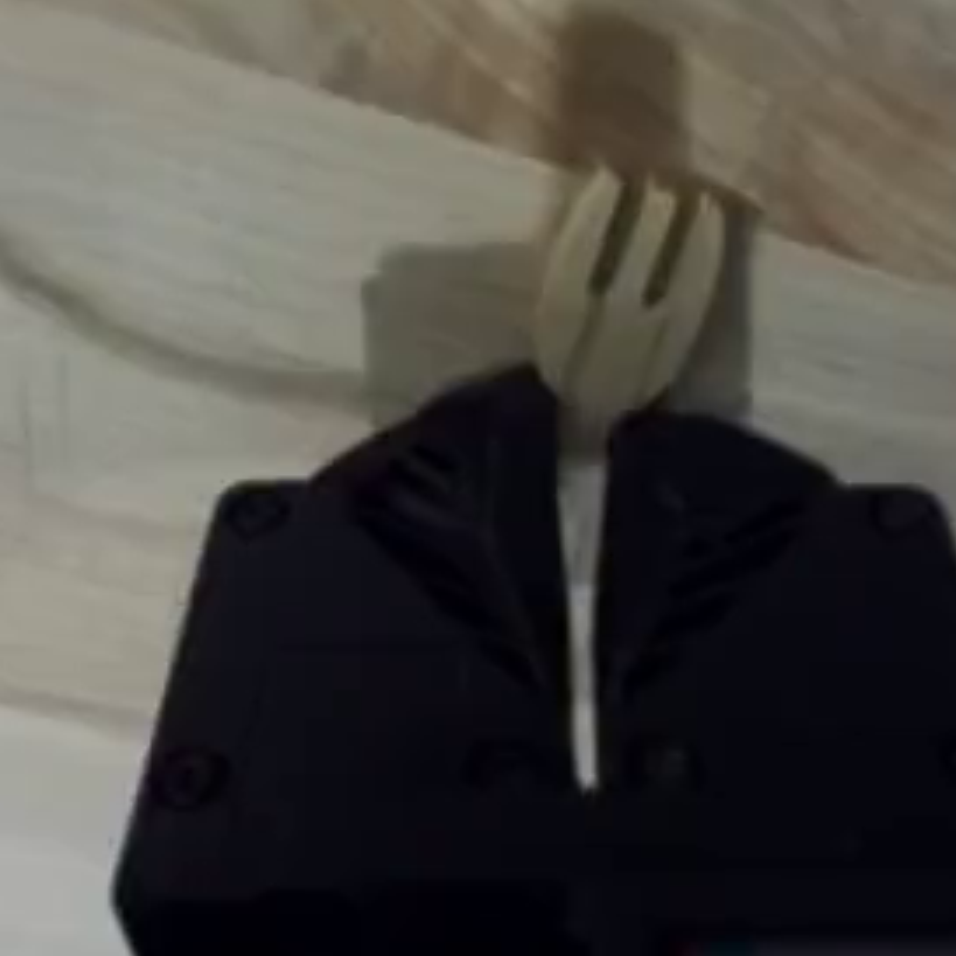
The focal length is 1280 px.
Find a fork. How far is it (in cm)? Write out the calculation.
Position in the image: (632, 271)
Opposite edges: (545, 283), (703, 331)
Size in the image = √((703 − 545)² + (331 − 283)²) = 165 px
Actual size ≈ 2.7 cm
Distance = focal length × actual size / size in the image = 1280 × 2.7 / 165 = 20.9 cm
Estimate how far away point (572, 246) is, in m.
0.20
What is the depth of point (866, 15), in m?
0.18
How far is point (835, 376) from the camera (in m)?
0.21
